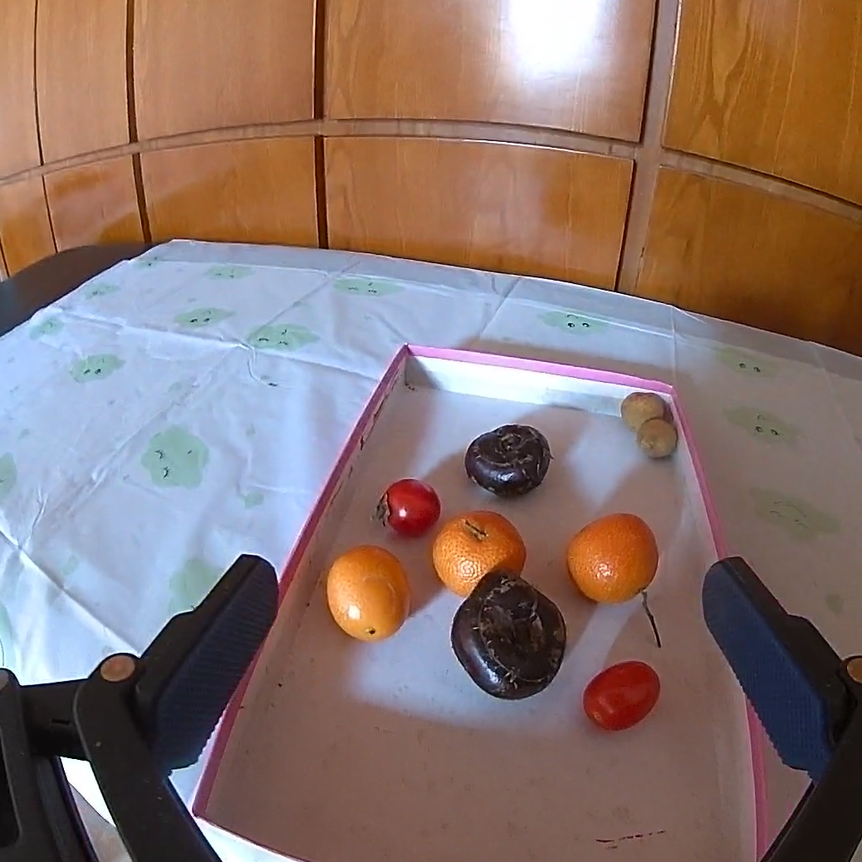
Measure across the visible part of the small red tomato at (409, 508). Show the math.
Actual span: about 2.7 cm
Edges: (395, 532), (424, 483)
Span in the image = sqrt((424 - 395)^2 + (532 - 483)^2) = 57 px
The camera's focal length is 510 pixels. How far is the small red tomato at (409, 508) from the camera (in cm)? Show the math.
Distance from the camera = focal length * actual span / span in the image = 510 * 2.7 / 57 = 24.2 cm
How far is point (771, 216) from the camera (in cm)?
45.0
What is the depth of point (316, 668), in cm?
17.8
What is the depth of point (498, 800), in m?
0.14
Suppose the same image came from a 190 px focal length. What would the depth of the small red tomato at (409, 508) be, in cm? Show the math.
Distance from the camera = focal length * actual span / span in the image = 190 * 2.7 / 57 = 9.0 cm
